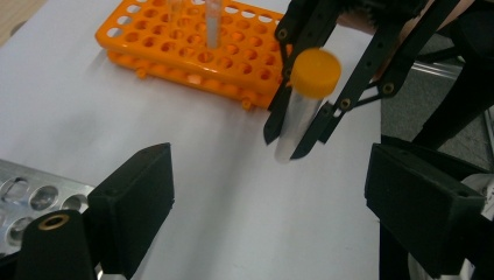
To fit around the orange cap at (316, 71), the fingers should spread 0.02 metres.
